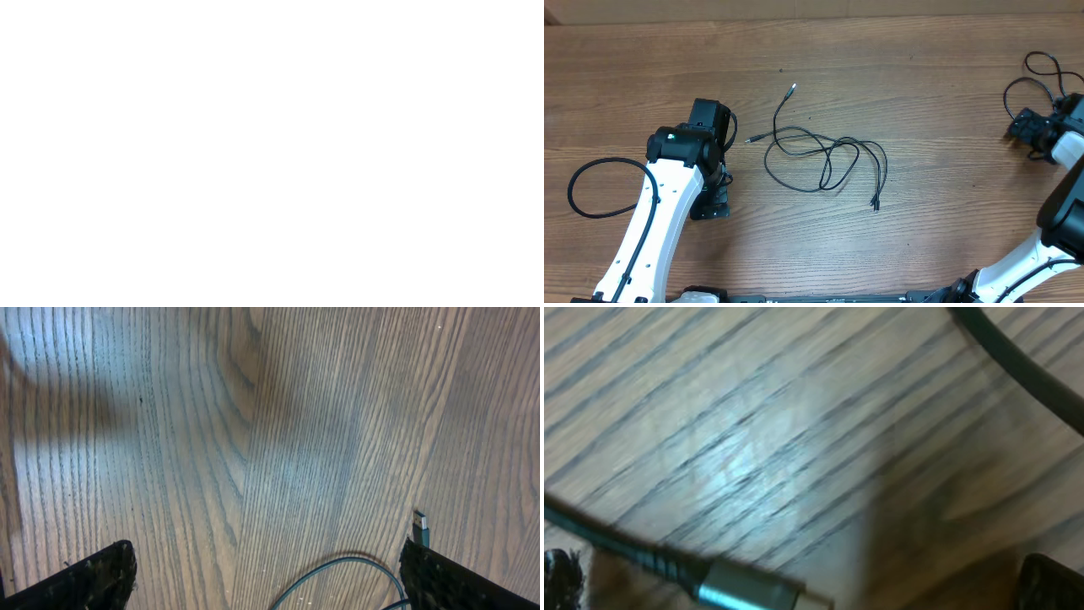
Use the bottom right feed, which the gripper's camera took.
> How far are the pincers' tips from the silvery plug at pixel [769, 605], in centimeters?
Around 1.1cm
